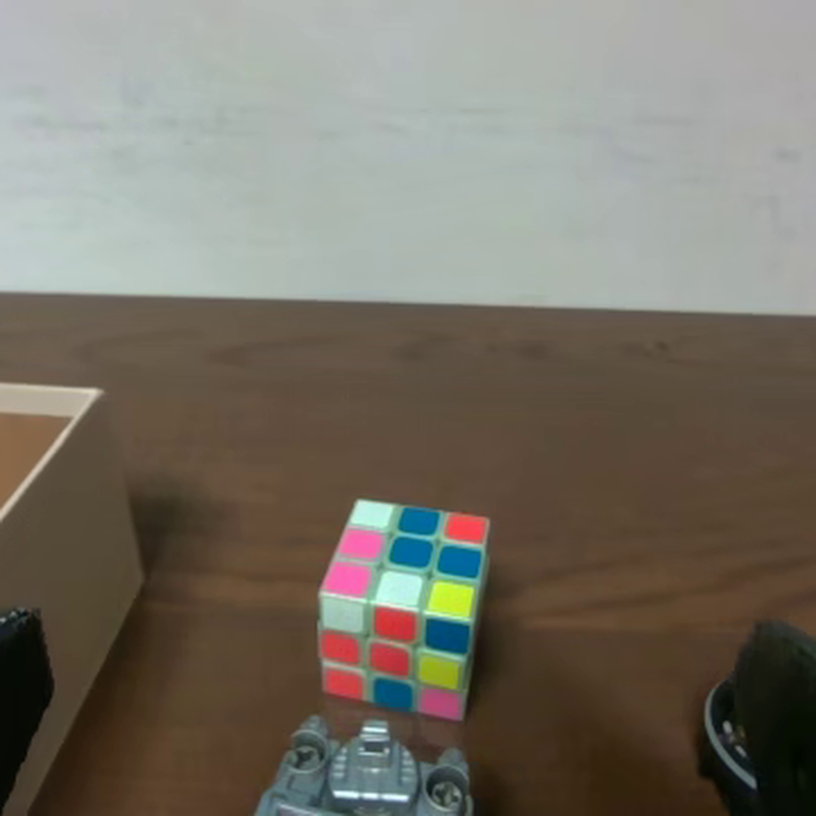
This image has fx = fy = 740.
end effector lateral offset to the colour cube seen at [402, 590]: right 0.006 m
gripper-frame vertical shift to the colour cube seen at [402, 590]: down 0.096 m
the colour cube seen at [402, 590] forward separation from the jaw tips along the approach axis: 0.137 m
